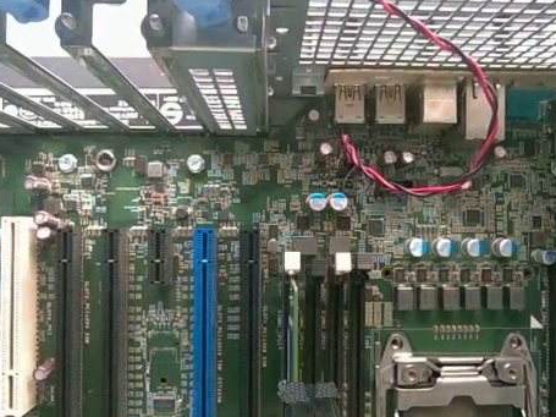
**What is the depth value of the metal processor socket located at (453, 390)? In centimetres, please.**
approx. 21.5 cm

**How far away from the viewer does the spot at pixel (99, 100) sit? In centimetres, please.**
approx. 17.2 cm

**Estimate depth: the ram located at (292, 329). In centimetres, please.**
approx. 20.2 cm

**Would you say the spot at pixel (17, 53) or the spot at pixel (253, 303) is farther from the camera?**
the spot at pixel (253, 303)

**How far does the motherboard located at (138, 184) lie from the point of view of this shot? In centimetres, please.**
approx. 22.5 cm

